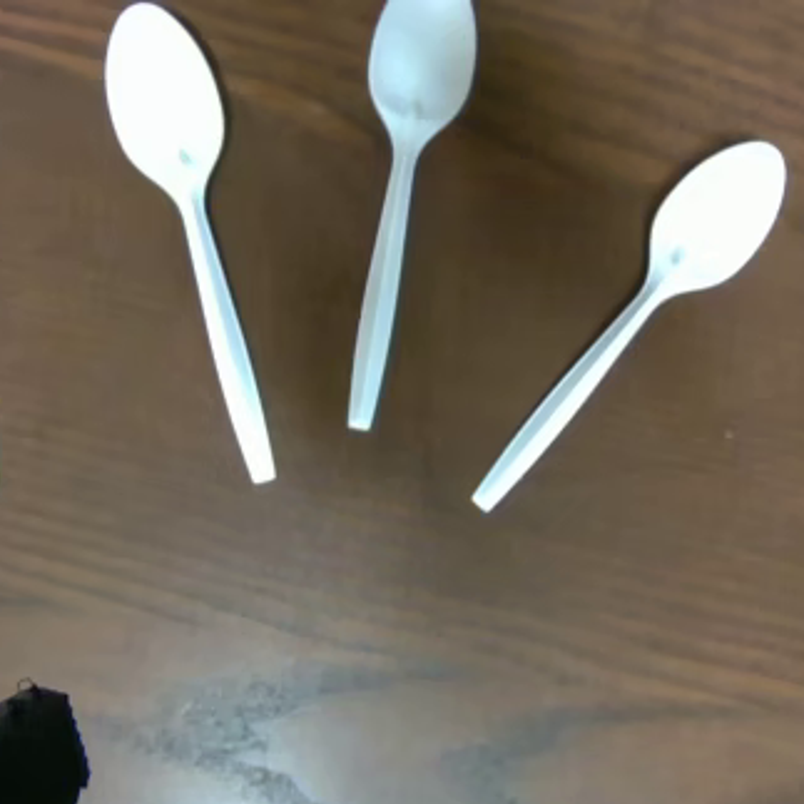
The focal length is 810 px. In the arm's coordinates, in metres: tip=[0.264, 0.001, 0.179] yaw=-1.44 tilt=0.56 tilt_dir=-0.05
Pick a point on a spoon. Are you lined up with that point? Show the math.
Spoon: pixel (720, 207)
Spot straight below the gripper: (381, 598)
Gap right in the picture ≈ 0.121 m
Gap up in the picture ≈ 0.143 m
Picture right, in the arm's axes = (cos(yaw), sin(yaw)) = (cos(-1.44), sin(-1.44)) = (0.130, -0.991)
Picture up, in the arm's axes = (-sin(yaw), cos(yaw)) = (0.991, 0.130)
Move = gap right × picture right + gap up × picture up = 0.121 × (0.130, -0.991) + 0.143 × (0.991, 0.130) = (0.157, -0.101) m
New position = tip + move = (0.264, 0.001) + (0.157, -0.101) = (0.421, -0.100) m
Length of the move = √(0.157² + (-0.101)²) = 0.187 m
Lined up (within 0.02 m)? 0.187 ≥ 0.02, so no
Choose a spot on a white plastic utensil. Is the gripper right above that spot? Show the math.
White plastic utensil: pixel (421, 58)
Spot straight below the gripper: (381, 598)
Gap right in the picture ≈ 0.010 m
Gap up in the picture ≈ 0.193 m
Picture right, in the arm's axes = (cos(yaw), sin(yaw)) = (cos(-1.44), sin(-1.44)) = (0.130, -0.991)
Picture up, in the arm's axes = (-sin(yaw), cos(yaw)) = (0.991, 0.130)
Move = gap right × picture right + gap up × picture up = 0.010 × (0.130, -0.991) + 0.193 × (0.991, 0.130) = (0.193, 0.015) m
New position = tip + move = (0.264, 0.001) + (0.193, 0.015) = (0.457, 0.016) m
Length of the move = √(0.193² + 0.015²) = 0.194 m
Lined up (within 0.02 m)? 0.194 ≥ 0.02, so no
